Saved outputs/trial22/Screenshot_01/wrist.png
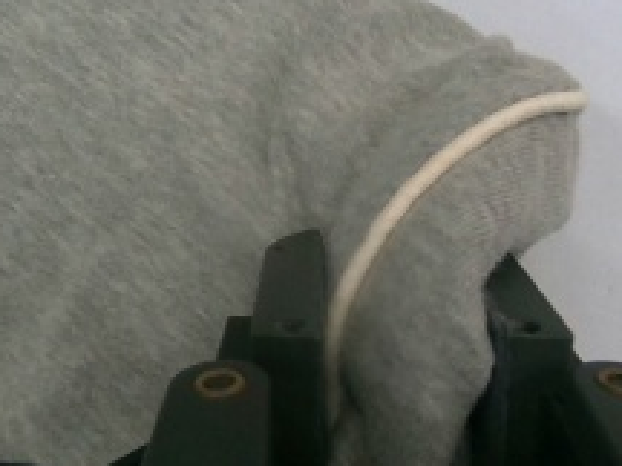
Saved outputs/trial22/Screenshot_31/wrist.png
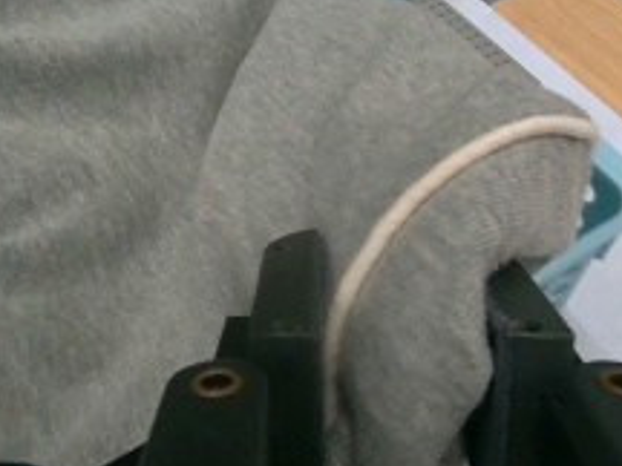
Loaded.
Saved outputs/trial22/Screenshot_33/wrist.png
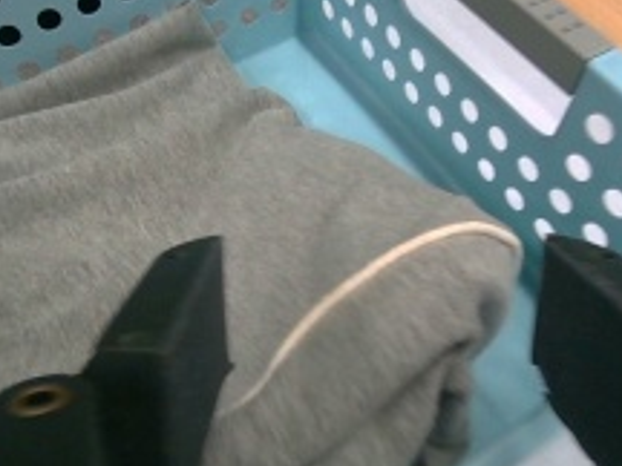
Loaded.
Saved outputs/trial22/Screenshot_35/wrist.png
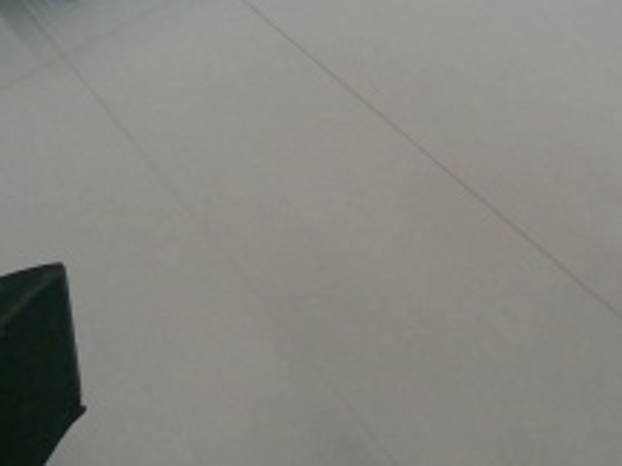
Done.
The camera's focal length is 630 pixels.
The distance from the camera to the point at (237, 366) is 21.8 centimeters.
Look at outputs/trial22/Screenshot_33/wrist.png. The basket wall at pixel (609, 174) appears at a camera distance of 16.5 centimeters.
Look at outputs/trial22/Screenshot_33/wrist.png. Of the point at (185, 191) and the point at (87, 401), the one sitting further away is the point at (185, 191).
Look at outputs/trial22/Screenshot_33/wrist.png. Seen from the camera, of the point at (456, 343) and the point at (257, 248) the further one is the point at (257, 248).
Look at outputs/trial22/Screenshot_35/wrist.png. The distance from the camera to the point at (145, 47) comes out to 31.9 centimeters.
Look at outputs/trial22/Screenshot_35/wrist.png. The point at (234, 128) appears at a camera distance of 28.2 centimeters.
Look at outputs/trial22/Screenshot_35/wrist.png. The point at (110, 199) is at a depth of 26.6 centimeters.
